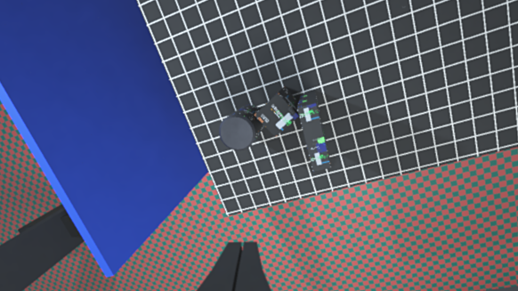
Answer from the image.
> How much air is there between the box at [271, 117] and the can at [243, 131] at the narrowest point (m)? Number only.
0.013
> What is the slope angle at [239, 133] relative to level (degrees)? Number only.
0
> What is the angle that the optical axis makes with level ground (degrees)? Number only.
71
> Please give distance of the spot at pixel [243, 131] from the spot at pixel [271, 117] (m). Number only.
0.057
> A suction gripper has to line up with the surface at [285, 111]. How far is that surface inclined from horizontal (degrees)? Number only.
0
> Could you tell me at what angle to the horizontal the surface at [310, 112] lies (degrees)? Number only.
0
